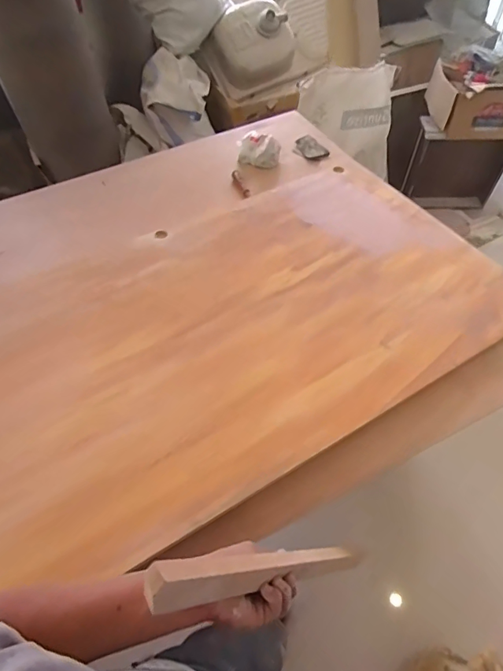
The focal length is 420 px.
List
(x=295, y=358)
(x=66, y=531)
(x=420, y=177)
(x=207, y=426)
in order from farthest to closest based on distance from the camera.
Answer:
(x=420, y=177)
(x=295, y=358)
(x=207, y=426)
(x=66, y=531)

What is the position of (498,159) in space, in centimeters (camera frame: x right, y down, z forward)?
(129.3, -92.3, 218.2)

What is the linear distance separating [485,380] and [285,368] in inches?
15.78

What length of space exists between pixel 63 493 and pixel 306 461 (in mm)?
409

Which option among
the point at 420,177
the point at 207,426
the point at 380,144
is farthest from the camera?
the point at 420,177

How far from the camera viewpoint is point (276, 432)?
0.756 metres

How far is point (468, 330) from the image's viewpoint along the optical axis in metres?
0.900

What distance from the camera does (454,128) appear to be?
1.918 meters

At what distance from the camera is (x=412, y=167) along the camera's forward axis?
2228mm

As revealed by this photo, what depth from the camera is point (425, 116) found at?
2.014m

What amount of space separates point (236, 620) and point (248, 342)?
0.522 metres

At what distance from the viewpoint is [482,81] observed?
70.62 inches

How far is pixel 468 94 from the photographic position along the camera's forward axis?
1.774m

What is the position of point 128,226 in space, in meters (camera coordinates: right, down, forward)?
(-0.467, -0.413, 1.576)

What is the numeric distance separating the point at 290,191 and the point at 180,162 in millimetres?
517

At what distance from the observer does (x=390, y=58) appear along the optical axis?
2.213m

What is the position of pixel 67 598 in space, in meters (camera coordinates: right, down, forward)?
(-0.190, 0.273, 0.431)

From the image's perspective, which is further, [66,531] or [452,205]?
[452,205]

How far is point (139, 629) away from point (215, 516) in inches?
9.67

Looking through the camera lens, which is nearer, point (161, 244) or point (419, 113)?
point (161, 244)

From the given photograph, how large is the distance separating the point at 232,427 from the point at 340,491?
22.5 centimetres

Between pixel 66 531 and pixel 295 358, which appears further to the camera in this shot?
pixel 295 358

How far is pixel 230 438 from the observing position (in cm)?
74.9
